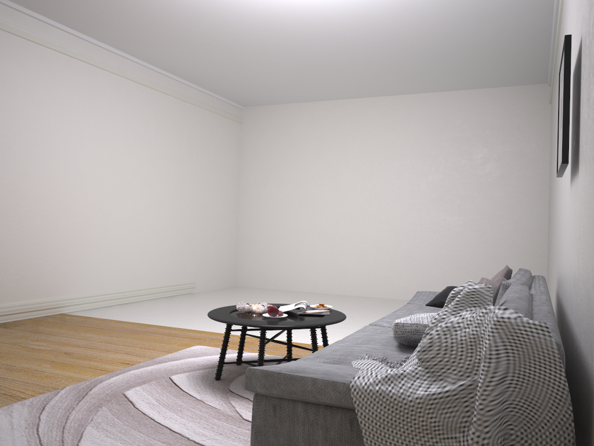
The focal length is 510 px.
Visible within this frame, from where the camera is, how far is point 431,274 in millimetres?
7858

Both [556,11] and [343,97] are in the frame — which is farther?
[343,97]

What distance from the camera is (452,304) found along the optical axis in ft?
6.21

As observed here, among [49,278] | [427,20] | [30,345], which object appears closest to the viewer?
[30,345]

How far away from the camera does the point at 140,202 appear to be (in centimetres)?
691

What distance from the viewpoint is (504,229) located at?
24.5 ft

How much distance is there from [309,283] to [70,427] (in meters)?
6.21

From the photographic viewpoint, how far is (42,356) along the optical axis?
12.8 ft

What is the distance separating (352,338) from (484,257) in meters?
5.35

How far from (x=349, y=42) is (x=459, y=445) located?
5169 mm

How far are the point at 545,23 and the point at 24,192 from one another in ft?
18.5

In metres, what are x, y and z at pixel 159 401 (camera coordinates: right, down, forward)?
(-0.90, 1.02, 2.94)

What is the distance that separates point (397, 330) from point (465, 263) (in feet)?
18.2

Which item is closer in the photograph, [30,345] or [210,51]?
[30,345]

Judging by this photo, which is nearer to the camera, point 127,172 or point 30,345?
point 30,345

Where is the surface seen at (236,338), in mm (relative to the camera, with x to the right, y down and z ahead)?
(-742, 1061, 4736)

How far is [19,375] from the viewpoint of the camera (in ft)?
11.2

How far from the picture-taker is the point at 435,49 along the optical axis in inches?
240

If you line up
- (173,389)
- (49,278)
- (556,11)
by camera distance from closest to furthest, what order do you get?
(173,389) < (556,11) < (49,278)

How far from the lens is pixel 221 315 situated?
3.36m

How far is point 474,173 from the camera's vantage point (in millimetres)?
7647

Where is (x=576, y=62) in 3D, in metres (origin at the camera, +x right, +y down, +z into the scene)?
(1.29, -0.80, 2.56)

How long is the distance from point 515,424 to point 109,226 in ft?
19.2
